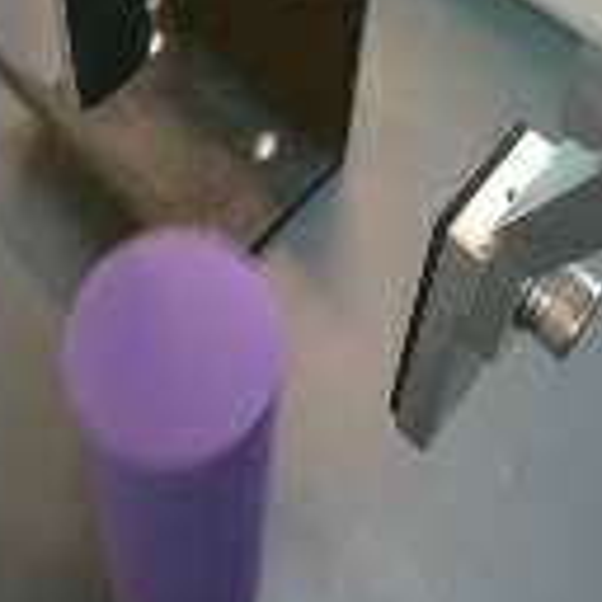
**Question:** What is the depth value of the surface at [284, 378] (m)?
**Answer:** 0.283

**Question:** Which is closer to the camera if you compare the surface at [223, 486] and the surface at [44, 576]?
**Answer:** surface at [223, 486]

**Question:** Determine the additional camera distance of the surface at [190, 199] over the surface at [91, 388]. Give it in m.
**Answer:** 0.158

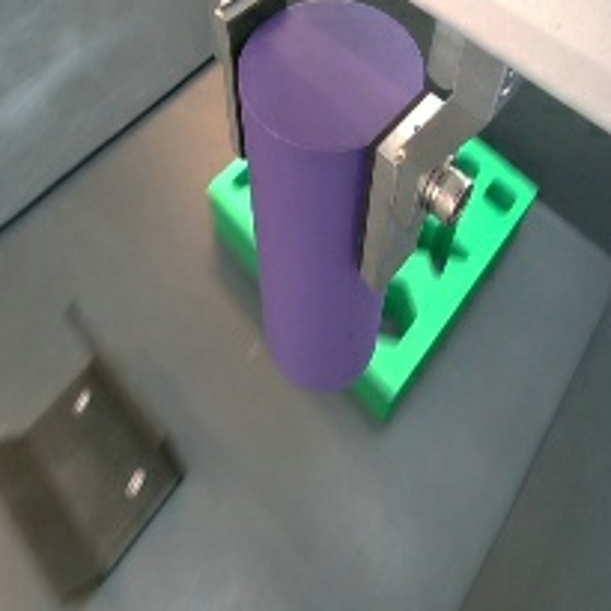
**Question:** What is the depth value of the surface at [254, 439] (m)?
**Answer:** 0.403

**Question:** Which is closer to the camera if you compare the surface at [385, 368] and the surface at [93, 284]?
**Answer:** surface at [385, 368]

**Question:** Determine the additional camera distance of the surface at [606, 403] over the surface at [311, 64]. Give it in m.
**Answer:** 0.268

